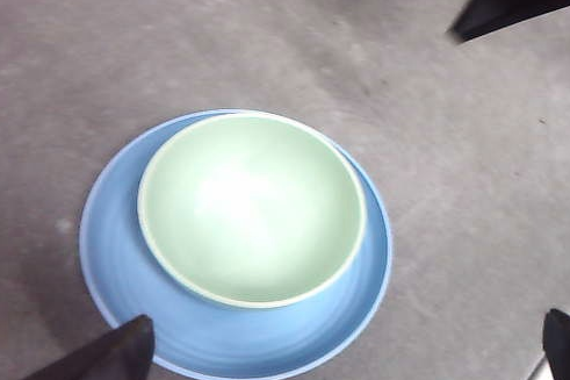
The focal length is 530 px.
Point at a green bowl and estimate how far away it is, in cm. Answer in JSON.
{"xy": [253, 202], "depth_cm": 38.3}
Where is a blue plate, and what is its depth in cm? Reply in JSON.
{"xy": [211, 342], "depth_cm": 32.6}
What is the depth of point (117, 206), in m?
0.346
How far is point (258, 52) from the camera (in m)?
0.470
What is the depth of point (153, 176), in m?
0.337
